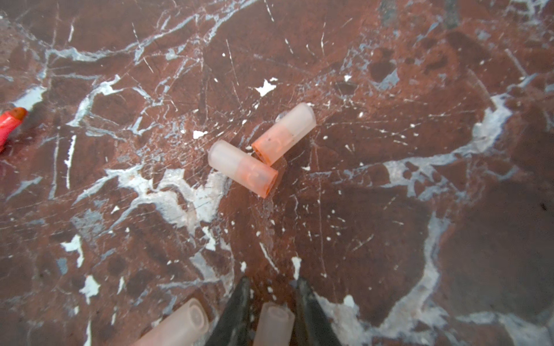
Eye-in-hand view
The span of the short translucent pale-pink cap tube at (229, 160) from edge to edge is 1.5 cm.
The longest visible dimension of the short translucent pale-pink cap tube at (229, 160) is 3.7 cm.
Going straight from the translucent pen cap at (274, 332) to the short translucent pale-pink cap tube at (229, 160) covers 8.1 cm.
